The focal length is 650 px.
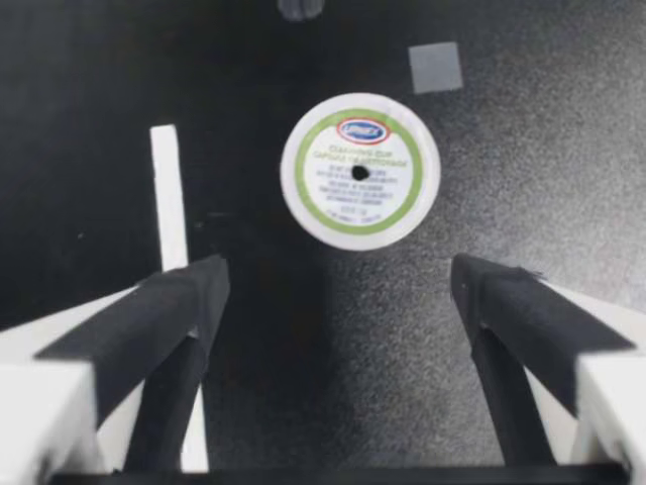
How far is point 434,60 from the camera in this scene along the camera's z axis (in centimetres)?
23.8

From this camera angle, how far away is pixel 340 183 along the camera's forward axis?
23.4 cm

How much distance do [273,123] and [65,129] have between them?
0.076 metres

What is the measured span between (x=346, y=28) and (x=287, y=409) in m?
0.141

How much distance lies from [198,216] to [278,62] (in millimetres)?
64

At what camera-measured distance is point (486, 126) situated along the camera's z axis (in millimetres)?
237

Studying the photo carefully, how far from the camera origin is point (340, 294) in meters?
0.232

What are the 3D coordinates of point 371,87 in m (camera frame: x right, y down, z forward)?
(0.011, -0.056, 0.238)

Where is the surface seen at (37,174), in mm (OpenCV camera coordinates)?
(-111, -24, 234)

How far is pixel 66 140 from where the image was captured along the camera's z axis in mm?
235

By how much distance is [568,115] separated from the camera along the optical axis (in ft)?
0.779

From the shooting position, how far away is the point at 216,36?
23.8cm

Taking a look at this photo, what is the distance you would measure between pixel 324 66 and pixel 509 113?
0.231ft

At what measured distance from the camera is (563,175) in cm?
23.6

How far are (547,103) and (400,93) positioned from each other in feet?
0.179

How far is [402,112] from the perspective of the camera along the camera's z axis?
0.236 m

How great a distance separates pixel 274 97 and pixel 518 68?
91 millimetres

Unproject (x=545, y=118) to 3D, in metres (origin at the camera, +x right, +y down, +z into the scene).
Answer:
(0.075, -0.044, 0.237)
